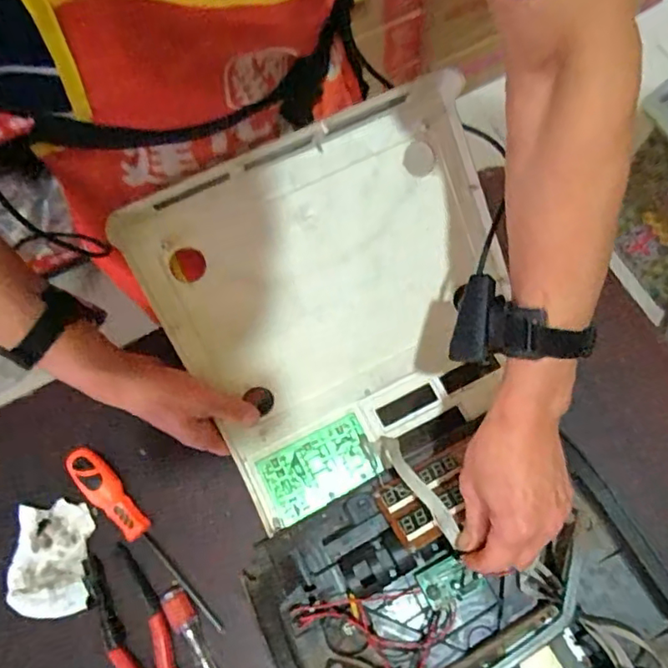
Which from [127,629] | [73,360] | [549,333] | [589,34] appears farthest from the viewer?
[127,629]

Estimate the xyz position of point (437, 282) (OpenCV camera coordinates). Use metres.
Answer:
(0.105, -0.052, 0.578)

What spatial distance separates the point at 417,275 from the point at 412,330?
5.7 cm

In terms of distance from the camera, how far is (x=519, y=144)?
382mm

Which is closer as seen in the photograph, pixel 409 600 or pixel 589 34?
pixel 589 34

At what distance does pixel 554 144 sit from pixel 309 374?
0.31 m

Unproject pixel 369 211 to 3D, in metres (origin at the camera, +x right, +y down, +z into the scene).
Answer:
(0.034, -0.117, 0.547)

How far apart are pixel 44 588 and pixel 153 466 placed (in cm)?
14.0

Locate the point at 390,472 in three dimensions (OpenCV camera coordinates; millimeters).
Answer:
(55, 135, 559)

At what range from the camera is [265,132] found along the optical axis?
48.5cm

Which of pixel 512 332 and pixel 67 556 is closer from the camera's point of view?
pixel 512 332

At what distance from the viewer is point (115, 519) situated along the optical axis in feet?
1.79

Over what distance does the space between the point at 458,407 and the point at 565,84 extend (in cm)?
33.4

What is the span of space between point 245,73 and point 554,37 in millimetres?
205

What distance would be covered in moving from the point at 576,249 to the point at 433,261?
0.700ft

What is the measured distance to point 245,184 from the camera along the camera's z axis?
50.6 centimetres

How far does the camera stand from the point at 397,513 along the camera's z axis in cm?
50.7

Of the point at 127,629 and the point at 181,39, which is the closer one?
the point at 181,39

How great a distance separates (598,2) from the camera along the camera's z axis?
1.037 feet

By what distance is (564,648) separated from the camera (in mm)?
462

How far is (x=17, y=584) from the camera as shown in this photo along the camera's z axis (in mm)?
532

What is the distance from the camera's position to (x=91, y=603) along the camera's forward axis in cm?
53.4

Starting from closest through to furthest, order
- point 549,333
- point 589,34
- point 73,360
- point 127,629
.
point 589,34 < point 549,333 < point 73,360 < point 127,629
